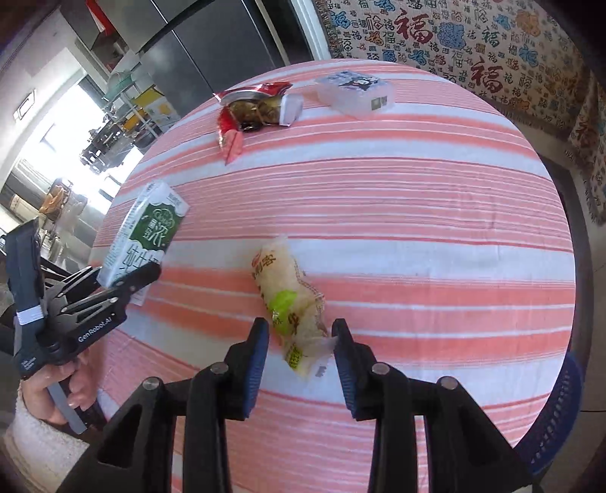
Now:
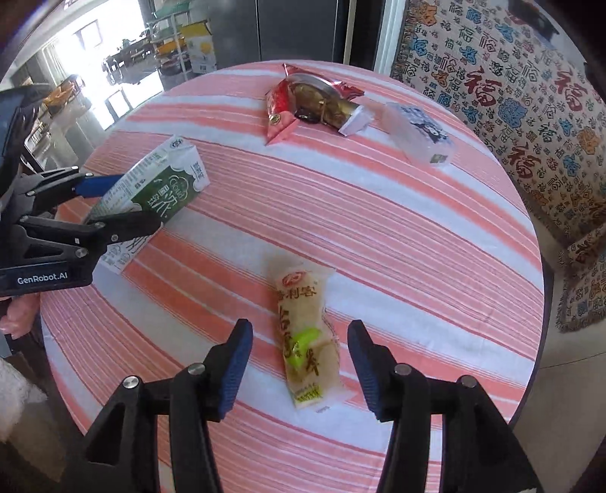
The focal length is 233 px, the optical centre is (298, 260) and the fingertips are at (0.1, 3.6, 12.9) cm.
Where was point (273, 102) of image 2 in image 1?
[219, 128]
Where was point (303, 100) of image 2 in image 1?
[241, 115]
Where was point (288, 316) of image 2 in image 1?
[261, 290]
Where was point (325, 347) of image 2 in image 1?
[308, 309]
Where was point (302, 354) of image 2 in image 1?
[283, 320]
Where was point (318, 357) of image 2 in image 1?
[301, 320]
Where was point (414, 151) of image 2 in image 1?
[353, 108]
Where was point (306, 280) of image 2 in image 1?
[264, 252]
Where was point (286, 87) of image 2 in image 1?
[227, 111]
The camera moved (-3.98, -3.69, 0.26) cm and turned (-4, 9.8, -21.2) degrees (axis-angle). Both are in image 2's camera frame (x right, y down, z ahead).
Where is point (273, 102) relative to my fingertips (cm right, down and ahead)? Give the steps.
Match in image 1: (219, 128)
Lens distortion: significant, but it mostly cancels in the depth
With the camera's turn undone = (219, 128) rotated by (4, -9.8, 21.2) degrees = (231, 67)
Disparity in x = 231 - 273 = -42 px
Pixels from centre = 231 - 298 = -67 px
Depth = (focal length * move right - pixels from centre * move ahead) / disparity = (233 * (-3.98) - (-67) * 0.26) / (-42) = (-927.34 - (-17.42)) / (-42) = -909.92 / (-42) = 21.7 cm
Right of the camera: about -2.8 cm
Down from the camera: about -17.8 cm
Offset = (right, down, depth) - fingertips = (-2.8, -17.8, 21.7) - (0.1, 3.6, 12.9) = (-2.9, -21.4, 8.8) cm
Between the fingers? no
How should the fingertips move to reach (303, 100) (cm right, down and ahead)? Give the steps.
Match in image 1: (241, 115)
Lens distortion: significant, but it mostly cancels in the depth
With the camera's turn undone = (241, 115) rotated by (4, -9.8, 21.2) degrees = (260, 66)
Disparity in x = 260 - 303 = -43 px
Pixels from centre = 260 - 298 = -38 px
Depth = (focal length * move right - pixels from centre * move ahead) / disparity = (233 * (-3.98) - (-38) * 0.26) / (-43) = (-927.34 - (-9.88)) / (-43) = -917.46 / (-43) = 21.3 cm
Right of the camera: about 0.5 cm
Down from the camera: about -17.6 cm
Offset = (right, down, depth) - fingertips = (0.5, -17.6, 21.3) - (0.1, 3.6, 12.9) = (0.4, -21.2, 8.4) cm
Between the fingers? no
